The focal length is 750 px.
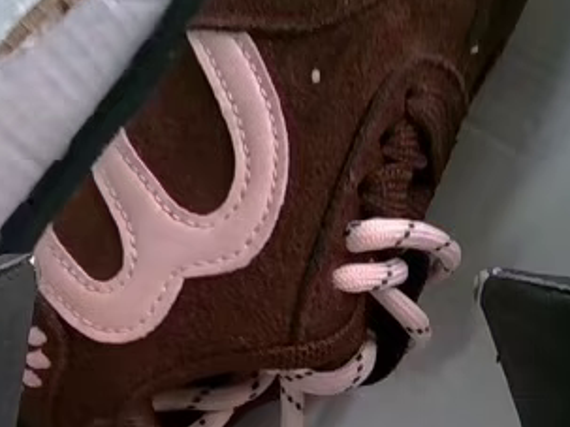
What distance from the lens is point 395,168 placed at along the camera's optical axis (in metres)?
0.132

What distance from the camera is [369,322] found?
137 millimetres

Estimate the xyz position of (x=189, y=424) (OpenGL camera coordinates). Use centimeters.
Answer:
(-1.8, -4.0, -13.8)

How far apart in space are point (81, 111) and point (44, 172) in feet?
0.043

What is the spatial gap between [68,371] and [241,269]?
0.118ft

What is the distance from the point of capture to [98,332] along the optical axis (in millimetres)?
125

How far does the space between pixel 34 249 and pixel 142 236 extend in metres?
0.020

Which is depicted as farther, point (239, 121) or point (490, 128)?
point (490, 128)

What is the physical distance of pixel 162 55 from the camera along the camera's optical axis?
12.9 centimetres

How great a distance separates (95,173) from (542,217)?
9.5 centimetres

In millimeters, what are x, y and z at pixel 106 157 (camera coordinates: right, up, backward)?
(-31, 10, -127)

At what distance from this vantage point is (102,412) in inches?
5.07

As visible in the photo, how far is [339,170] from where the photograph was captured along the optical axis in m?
0.127

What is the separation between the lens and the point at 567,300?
0.276 feet

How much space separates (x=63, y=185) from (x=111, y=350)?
31 millimetres

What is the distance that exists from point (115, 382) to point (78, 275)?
0.020 m

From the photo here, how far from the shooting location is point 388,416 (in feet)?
0.510

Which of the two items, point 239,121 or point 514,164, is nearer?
point 239,121

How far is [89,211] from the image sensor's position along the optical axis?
0.126 meters

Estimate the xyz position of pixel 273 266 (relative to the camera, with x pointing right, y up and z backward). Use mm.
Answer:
(-2, -9, -126)
